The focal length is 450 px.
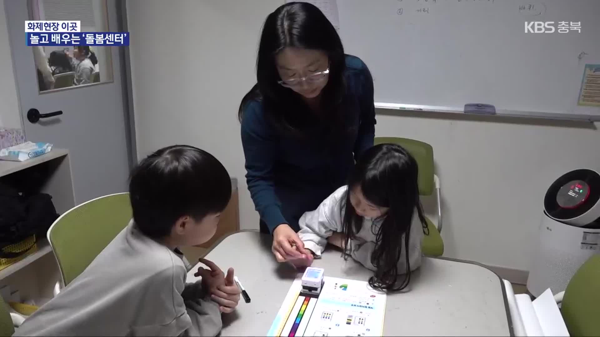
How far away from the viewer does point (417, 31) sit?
7.51ft

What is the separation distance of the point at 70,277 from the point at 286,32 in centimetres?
94

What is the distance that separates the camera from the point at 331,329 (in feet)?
3.11

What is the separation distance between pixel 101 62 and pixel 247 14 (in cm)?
93

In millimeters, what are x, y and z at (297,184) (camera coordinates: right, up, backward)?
(-6, -51, -1381)

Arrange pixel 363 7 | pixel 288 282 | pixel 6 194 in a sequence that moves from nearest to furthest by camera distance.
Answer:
pixel 288 282 → pixel 6 194 → pixel 363 7

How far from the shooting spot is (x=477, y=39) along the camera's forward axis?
2223 mm

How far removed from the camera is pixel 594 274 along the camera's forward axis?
108 centimetres

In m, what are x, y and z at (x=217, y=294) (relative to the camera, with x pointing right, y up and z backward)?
(-0.18, -0.28, -0.99)

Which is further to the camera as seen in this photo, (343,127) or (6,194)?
(6,194)

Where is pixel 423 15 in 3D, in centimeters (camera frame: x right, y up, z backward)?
(62, 78, -226)

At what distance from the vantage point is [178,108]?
284cm

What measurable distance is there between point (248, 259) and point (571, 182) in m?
1.72

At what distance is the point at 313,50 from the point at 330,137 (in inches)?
11.2

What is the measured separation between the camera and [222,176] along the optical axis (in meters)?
0.94

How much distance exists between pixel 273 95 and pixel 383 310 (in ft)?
2.06

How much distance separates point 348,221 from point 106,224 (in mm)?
809

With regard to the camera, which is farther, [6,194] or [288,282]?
[6,194]

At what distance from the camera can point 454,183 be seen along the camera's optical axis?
2463mm

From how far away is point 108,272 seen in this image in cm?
86

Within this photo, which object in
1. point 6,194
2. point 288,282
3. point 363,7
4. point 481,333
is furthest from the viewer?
point 363,7

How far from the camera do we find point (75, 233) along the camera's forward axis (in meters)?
1.35

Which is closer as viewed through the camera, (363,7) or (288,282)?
(288,282)
